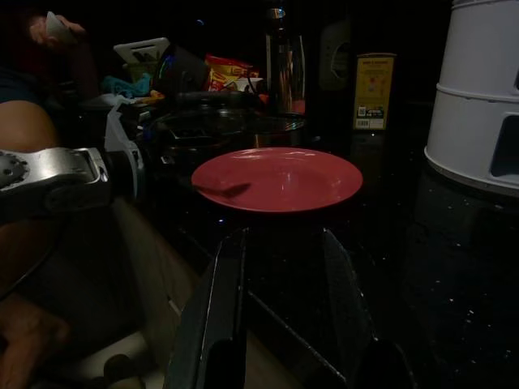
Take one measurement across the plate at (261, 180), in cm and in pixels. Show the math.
Actual size ≈ 21.0 cm
Opposite edges: (190, 180), (362, 180)
Apparent size = 362 − 190 = 172 px
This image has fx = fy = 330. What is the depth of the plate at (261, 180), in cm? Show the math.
Depth = focal length × actual size ÷ apparent size = 330 × 21.0 ÷ 172 = 40.3 cm
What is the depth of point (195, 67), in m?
0.912
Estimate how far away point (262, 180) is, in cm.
44.6
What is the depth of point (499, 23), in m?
0.344
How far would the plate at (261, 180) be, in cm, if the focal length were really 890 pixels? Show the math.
Depth = focal length × actual size ÷ apparent size = 890 × 21.0 ÷ 172 = 108.7 cm
